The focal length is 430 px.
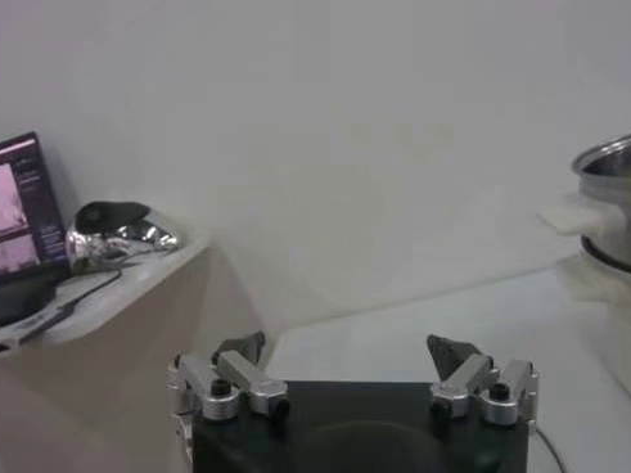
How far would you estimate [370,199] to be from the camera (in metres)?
0.691

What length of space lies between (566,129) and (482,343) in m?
0.348

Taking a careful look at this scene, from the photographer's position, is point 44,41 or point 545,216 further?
point 44,41

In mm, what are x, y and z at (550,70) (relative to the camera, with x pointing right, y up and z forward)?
(343, 242, 606)

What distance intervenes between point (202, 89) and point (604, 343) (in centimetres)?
66.9

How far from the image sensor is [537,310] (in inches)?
22.28

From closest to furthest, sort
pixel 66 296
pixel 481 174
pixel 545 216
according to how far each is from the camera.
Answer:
1. pixel 545 216
2. pixel 66 296
3. pixel 481 174

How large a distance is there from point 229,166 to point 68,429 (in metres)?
0.682

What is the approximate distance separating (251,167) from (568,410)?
0.553 metres

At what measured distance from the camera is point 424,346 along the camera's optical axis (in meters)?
0.568

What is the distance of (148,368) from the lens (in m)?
0.845

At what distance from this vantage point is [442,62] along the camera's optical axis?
0.627 metres

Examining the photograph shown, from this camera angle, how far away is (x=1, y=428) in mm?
938

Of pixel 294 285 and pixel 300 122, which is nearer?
pixel 300 122

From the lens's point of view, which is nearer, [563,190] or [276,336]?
[563,190]

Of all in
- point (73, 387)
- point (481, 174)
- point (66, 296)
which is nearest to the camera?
point (66, 296)

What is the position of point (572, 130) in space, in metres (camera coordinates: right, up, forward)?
(0.384, 0.158, 0.618)

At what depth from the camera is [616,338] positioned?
0.368m

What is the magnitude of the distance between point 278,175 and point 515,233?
395 millimetres

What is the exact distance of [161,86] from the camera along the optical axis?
2.343 ft

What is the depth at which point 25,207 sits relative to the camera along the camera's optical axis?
77.2cm

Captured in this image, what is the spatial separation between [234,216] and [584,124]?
0.569m

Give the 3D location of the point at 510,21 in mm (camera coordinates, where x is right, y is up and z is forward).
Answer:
(281, 309, 600)
